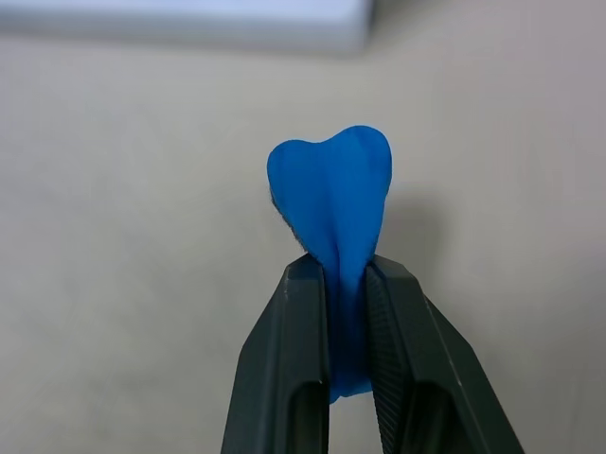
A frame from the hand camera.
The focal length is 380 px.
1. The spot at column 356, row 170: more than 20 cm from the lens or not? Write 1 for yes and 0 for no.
0
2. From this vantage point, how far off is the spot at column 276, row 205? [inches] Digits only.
4.1
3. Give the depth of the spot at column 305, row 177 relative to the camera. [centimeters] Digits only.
10.2
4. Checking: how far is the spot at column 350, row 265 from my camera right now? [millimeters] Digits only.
86
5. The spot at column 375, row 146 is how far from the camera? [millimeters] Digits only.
100
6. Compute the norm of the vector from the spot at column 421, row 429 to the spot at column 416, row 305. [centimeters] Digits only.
2.1
